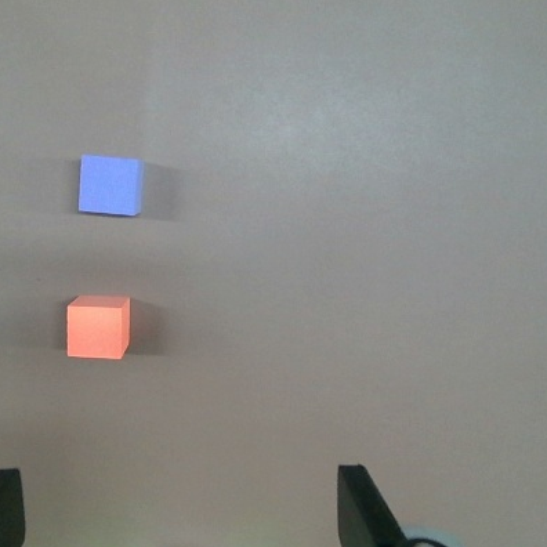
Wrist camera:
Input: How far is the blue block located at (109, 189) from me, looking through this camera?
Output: About 579 millimeters.
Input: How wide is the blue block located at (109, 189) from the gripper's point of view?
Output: roughly 66 millimeters
